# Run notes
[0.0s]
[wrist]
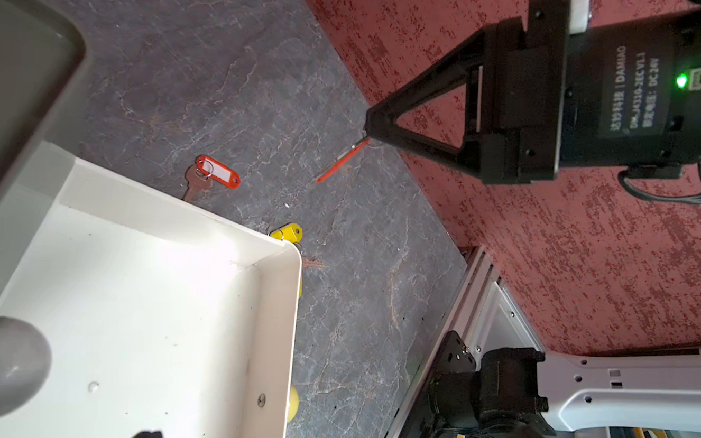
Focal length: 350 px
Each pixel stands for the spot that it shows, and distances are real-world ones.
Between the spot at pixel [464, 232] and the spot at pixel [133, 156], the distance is 57.9 cm.
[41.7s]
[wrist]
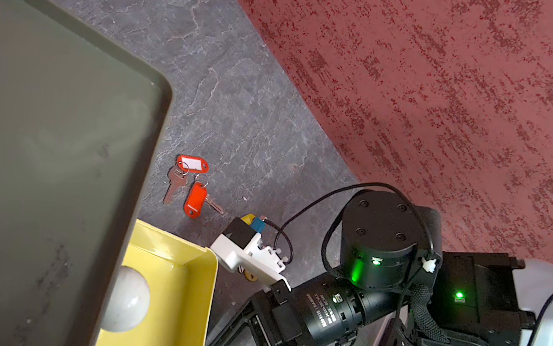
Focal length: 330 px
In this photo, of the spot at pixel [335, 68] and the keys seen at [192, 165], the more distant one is the spot at pixel [335, 68].
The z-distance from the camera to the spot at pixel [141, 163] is 14.3 cm.
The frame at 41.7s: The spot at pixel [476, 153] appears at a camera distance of 64.5 cm.
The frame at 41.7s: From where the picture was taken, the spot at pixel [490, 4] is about 57.0 cm away.
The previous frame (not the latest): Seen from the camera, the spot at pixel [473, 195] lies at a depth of 67.0 cm.
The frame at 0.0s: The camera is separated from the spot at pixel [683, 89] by 13.7 cm.
